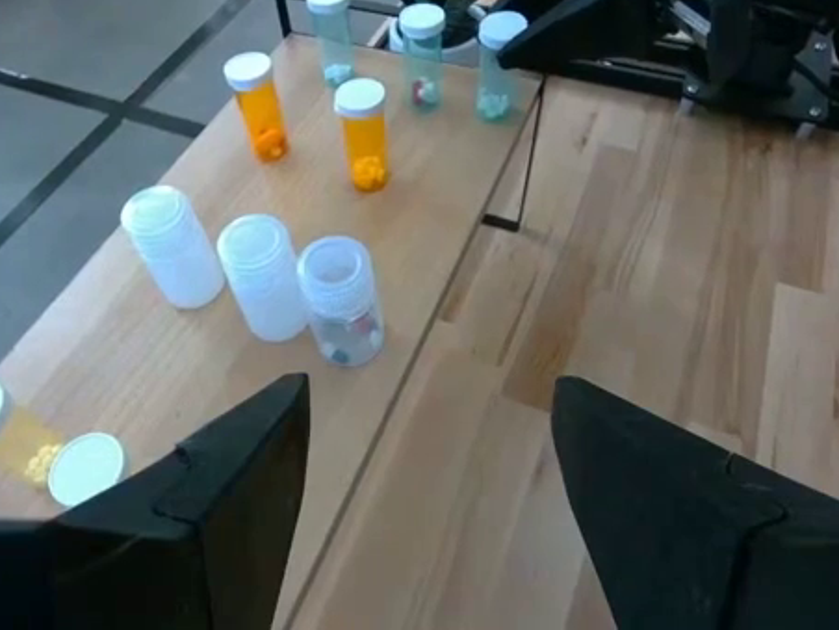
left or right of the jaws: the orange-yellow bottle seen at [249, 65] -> left
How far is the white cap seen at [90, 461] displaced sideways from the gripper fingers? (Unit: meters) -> 0.11 left
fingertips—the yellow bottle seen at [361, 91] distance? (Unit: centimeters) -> 24
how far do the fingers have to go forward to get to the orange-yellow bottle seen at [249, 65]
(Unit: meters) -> 0.27
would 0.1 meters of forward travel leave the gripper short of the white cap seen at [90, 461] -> No
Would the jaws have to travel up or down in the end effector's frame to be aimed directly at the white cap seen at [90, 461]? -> down
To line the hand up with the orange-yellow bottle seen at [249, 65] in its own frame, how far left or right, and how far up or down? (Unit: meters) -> 0.09 left / 0.06 up
